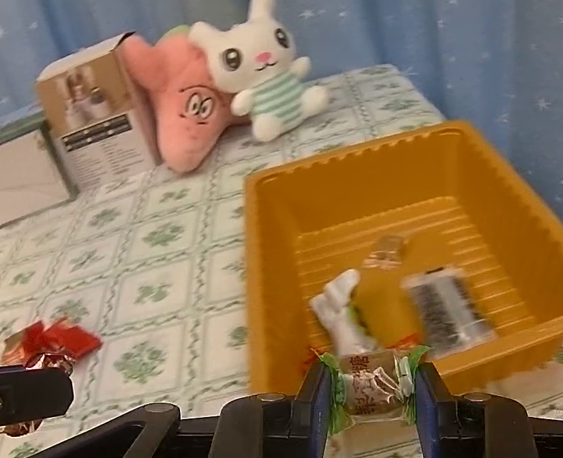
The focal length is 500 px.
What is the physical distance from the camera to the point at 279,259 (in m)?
0.405

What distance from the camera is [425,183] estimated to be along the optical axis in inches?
18.12

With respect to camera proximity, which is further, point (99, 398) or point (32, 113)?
point (32, 113)

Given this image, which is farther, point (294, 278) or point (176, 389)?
point (294, 278)

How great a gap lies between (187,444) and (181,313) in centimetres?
36.3

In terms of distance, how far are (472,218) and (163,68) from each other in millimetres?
458

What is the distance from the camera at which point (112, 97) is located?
25.78 inches

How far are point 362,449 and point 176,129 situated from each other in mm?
488

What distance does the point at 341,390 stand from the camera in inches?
5.19

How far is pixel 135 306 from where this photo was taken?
46.8 cm

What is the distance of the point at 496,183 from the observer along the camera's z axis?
0.370 meters

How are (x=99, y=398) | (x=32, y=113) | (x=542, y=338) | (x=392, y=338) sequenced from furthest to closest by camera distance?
(x=32, y=113)
(x=99, y=398)
(x=392, y=338)
(x=542, y=338)

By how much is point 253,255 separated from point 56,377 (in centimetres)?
21.4

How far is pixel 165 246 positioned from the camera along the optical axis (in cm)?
52.8

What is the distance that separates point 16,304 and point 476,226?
49.9cm

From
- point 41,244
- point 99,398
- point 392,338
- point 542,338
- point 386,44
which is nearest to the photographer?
point 542,338

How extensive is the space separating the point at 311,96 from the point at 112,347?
0.402 m

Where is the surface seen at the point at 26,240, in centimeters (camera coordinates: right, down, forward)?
(-36.0, 1.2, 65.5)

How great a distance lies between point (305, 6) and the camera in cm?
77.1

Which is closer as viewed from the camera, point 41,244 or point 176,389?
point 176,389

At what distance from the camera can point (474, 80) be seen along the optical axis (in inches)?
33.37

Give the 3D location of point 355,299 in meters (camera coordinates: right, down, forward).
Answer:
(0.056, 0.054, 0.386)

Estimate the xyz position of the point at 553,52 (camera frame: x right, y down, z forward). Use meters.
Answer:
(0.456, -0.314, 0.754)
